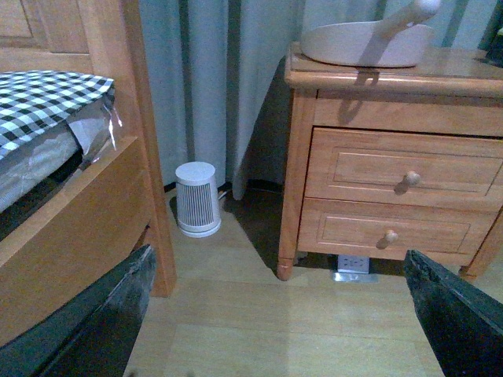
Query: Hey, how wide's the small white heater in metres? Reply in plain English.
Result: Roughly 0.113m.
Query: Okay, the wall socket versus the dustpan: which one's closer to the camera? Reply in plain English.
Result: It's the dustpan.
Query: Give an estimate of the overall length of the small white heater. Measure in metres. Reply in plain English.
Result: My estimate is 0.218m.
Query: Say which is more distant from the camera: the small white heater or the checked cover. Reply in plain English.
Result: The farther one is the small white heater.
